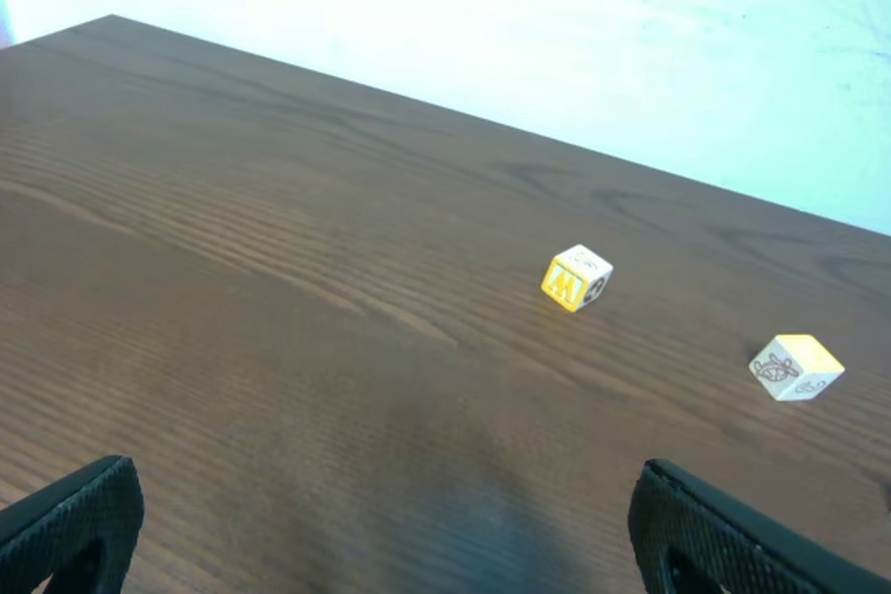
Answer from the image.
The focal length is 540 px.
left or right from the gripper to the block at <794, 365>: right
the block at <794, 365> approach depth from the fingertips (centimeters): 20.1
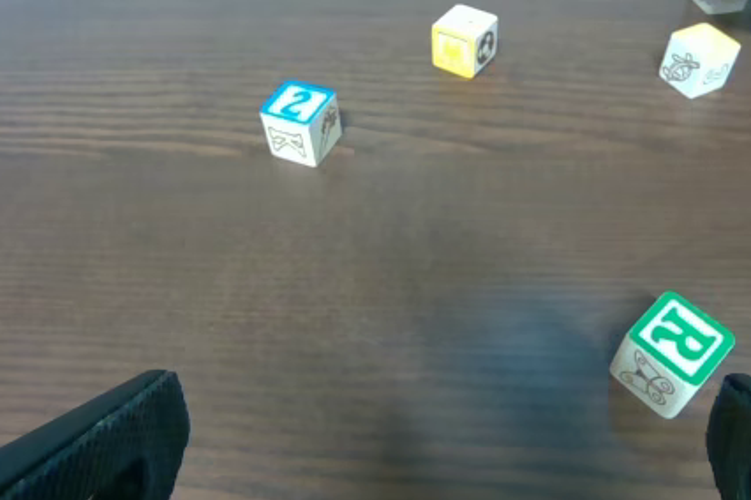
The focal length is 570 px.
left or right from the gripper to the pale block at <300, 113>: left
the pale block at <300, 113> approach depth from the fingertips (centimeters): 20.5
